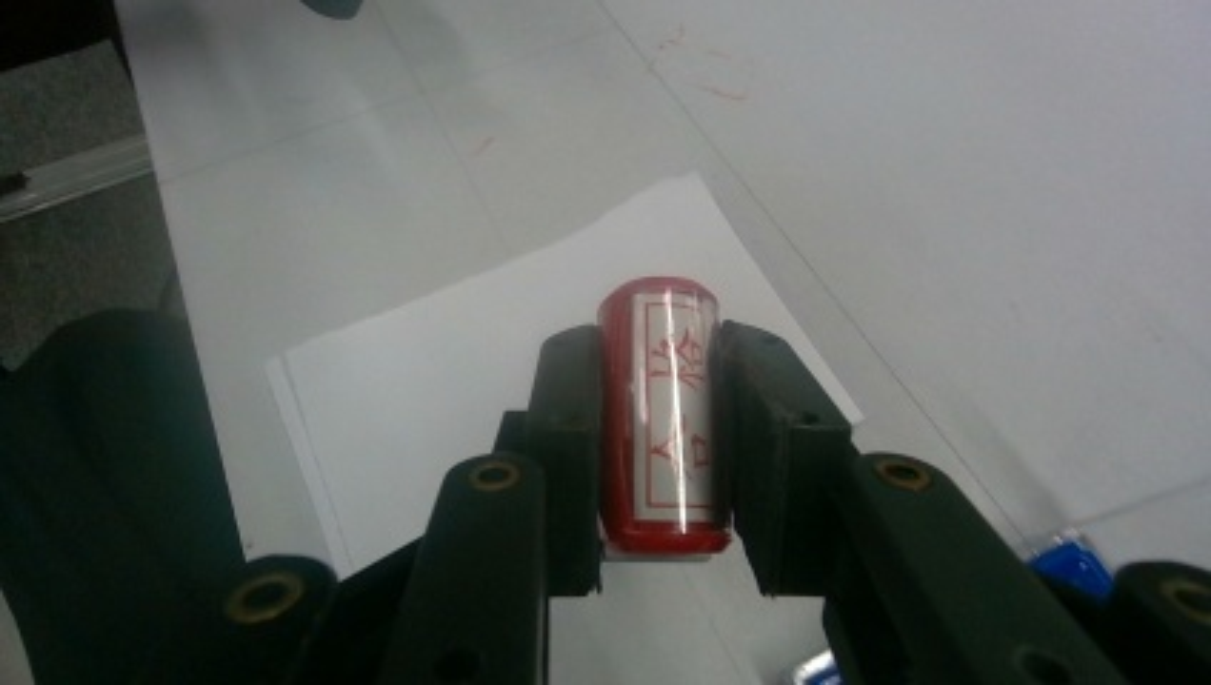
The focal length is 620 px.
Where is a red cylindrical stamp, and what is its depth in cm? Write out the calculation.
Location: (658, 315)
Edges: (658, 277), (666, 551)
Span in pixels = sqrt((666 - 658)^2 + (551 - 277)^2) = 274 px
Real span: about 4.1 cm
Distance = focal length * real span / span in pixels = 620 * 4.1 / 274 = 9.3 cm
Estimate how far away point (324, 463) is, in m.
0.182
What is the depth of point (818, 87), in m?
0.259
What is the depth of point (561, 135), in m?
0.246
